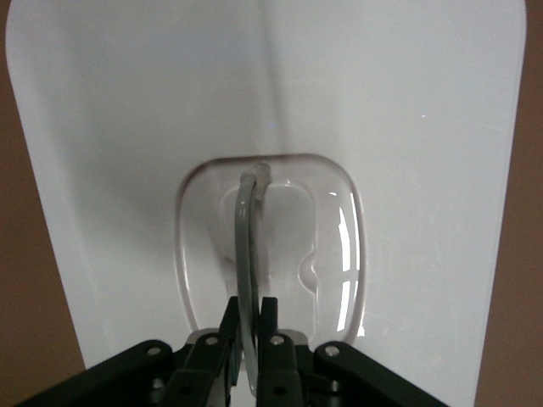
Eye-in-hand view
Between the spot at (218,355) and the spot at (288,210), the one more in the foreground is the spot at (218,355).
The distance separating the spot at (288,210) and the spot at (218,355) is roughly 10.4 cm.
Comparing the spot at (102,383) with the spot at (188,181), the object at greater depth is the spot at (188,181).
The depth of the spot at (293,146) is 18.9 cm.
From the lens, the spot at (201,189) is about 20.2 cm away.
